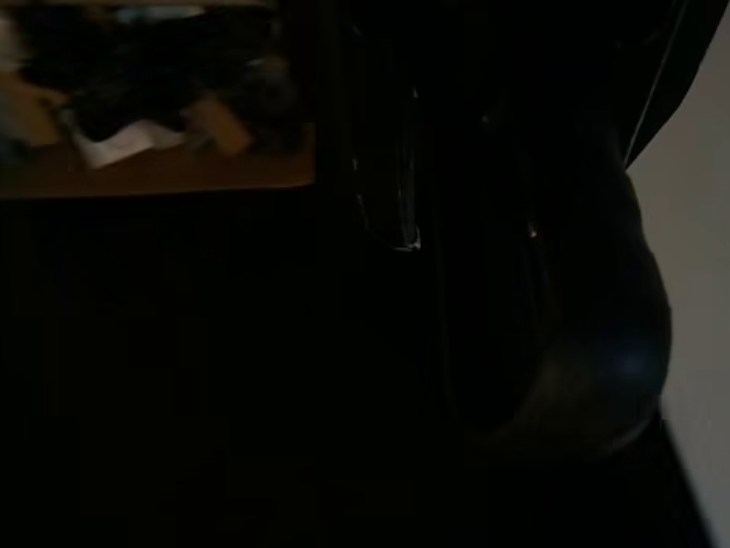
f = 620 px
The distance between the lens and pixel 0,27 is 659 mm.
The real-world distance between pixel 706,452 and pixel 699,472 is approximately 16 mm.
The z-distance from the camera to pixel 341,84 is 69 mm.
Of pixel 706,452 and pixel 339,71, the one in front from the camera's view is pixel 339,71.
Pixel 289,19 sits 65 mm from the camera.
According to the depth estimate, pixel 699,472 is 399 mm from the camera.
